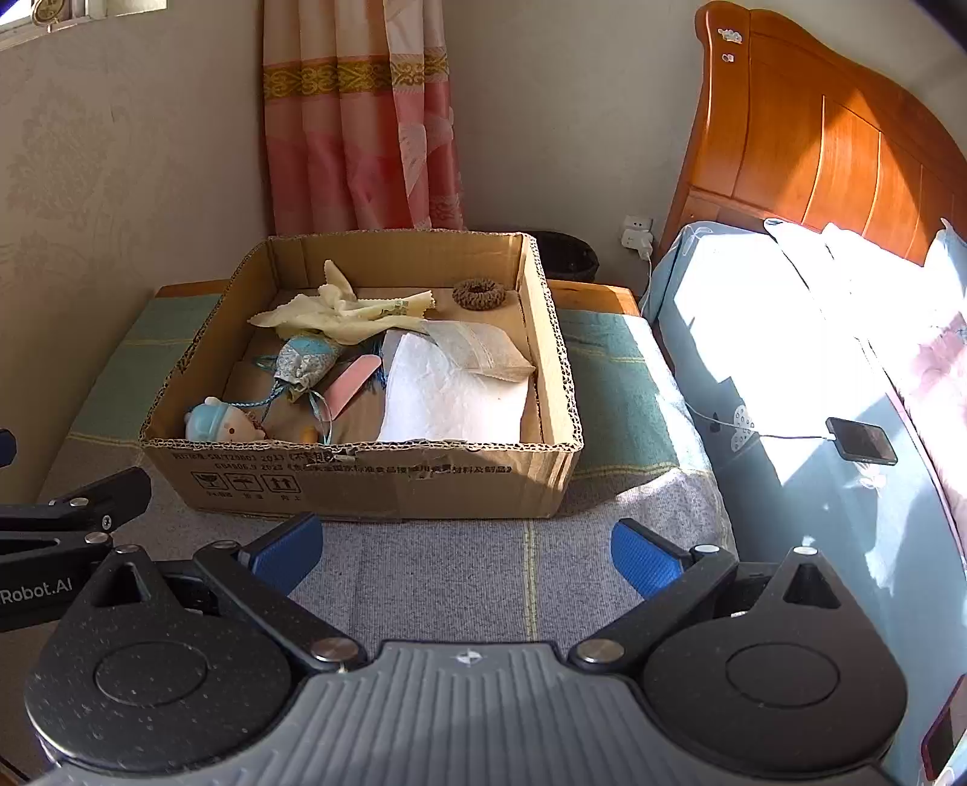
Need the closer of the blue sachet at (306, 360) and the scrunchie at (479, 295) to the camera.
I'd say the blue sachet.

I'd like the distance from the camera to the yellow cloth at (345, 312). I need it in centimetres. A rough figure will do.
Depth: 34 cm.

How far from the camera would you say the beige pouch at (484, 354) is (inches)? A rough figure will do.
Somewhere near 12 in.

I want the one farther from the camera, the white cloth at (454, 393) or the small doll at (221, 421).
My answer is the white cloth.

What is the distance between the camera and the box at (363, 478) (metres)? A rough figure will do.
The camera is 0.23 m from the box at (363, 478).

